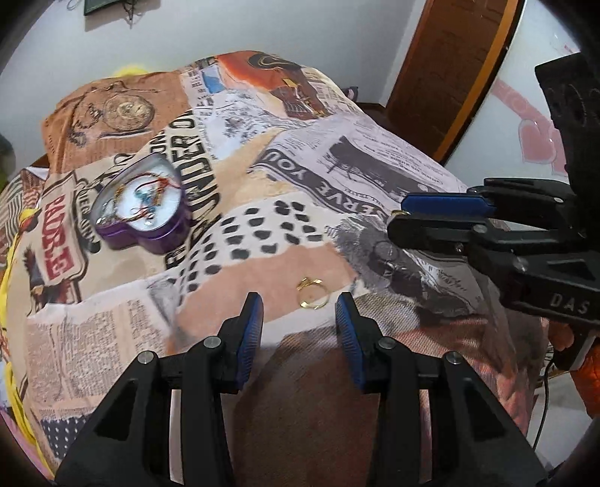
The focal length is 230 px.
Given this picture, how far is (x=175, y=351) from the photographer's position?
10.6cm

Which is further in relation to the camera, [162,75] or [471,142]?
[471,142]

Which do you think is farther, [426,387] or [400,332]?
[400,332]

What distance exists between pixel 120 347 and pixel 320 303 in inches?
5.96

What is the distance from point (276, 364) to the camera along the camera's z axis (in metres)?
0.103

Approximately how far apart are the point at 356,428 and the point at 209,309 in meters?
0.101

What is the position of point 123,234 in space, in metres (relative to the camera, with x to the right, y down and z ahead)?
(-0.152, -0.006, 0.156)

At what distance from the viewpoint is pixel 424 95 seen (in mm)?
1410

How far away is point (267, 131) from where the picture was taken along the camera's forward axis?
0.238m

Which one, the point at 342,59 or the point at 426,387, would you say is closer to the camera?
the point at 426,387

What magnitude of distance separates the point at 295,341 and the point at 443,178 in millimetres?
292

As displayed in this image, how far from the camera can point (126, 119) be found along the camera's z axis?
1.083ft

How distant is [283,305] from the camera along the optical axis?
12.6cm

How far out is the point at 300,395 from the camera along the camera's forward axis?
9.2cm

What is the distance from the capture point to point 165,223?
15.9 centimetres

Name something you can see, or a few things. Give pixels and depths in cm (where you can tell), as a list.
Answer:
- gold ring (312, 295)
- wooden door (449, 67)
- purple heart-shaped tin (144, 206): 17.0 cm

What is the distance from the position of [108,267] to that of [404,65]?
89.90 inches

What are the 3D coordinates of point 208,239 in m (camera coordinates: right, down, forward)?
(-0.066, -0.002, 0.155)
